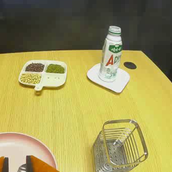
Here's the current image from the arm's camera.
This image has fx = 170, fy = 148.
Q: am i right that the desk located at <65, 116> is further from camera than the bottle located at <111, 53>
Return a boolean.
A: False
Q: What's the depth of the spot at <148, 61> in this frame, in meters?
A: About 0.755m
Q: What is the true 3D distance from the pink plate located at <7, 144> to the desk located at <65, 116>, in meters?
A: About 0.164m
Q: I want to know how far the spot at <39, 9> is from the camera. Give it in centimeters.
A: About 59.1cm
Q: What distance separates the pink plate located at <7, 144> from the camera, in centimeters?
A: About 29.7cm
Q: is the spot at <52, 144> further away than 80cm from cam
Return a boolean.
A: False
